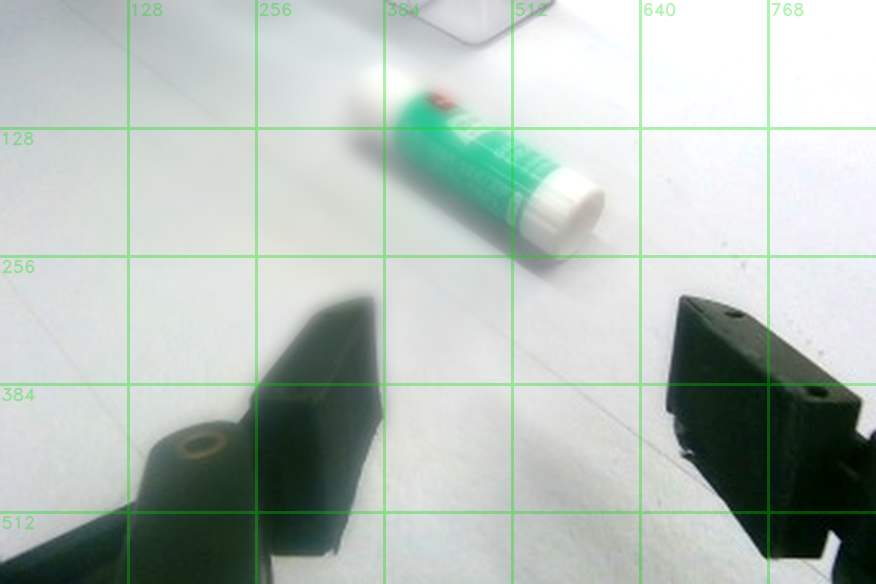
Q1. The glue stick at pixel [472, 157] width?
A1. 2.4 centimeters

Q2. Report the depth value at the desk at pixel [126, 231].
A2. 19.2 centimeters

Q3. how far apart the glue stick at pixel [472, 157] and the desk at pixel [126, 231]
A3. 12.3 centimeters

